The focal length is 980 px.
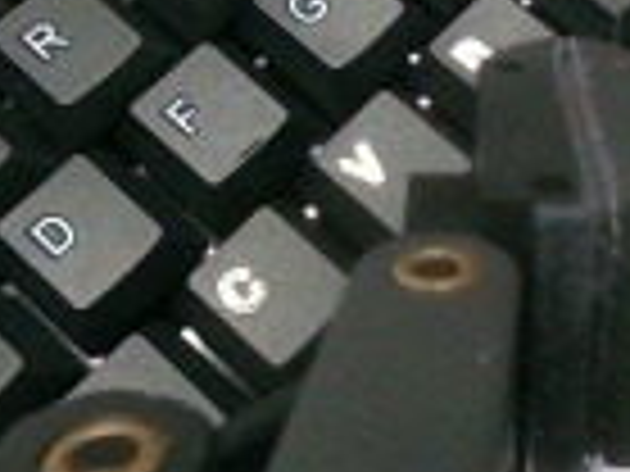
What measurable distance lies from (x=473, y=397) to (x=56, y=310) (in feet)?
0.20

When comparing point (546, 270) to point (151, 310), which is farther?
point (151, 310)

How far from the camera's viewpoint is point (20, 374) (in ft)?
0.35

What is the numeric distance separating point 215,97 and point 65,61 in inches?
0.70

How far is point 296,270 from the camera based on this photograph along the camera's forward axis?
108mm

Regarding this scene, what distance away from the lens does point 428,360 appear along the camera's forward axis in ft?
0.22

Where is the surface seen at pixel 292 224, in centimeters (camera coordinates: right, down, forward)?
(-0.2, -0.1, 11.0)

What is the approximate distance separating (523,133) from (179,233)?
4.1 centimetres

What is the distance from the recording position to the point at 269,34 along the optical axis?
0.391 feet

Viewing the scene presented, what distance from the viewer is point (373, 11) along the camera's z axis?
4.62 inches

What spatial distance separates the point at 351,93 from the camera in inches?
4.60

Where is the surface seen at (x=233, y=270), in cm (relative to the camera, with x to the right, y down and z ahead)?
(-0.8, 0.4, 10.8)

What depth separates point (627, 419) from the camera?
0.274ft

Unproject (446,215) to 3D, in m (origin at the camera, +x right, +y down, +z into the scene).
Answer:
(0.012, -0.002, 0.090)

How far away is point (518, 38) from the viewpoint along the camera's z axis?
0.12 meters

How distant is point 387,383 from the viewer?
6.7cm

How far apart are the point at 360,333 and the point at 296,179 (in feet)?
0.16

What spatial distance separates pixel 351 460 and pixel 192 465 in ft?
0.04
